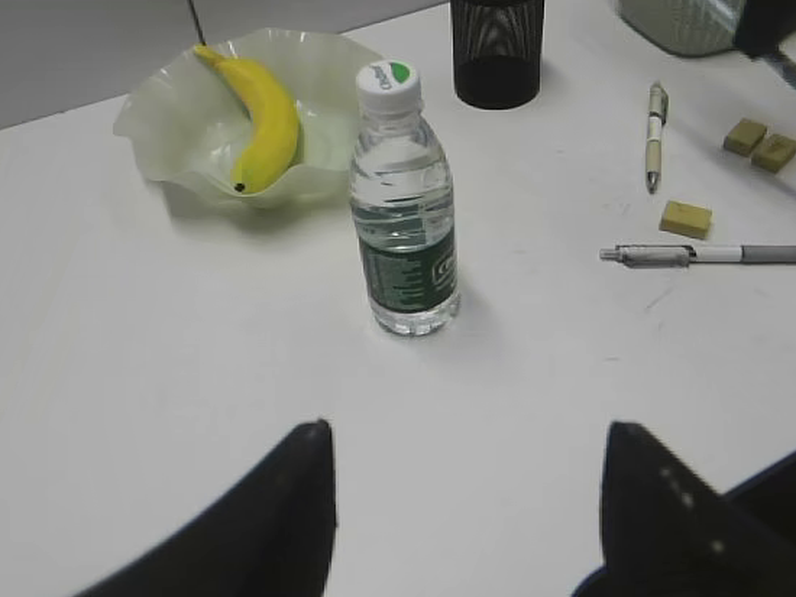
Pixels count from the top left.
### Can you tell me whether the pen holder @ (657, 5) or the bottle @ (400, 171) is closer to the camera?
bottle

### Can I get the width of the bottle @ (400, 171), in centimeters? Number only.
5.4

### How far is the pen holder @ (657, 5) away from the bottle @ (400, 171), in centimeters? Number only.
40.7

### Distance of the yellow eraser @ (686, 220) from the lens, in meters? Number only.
0.498

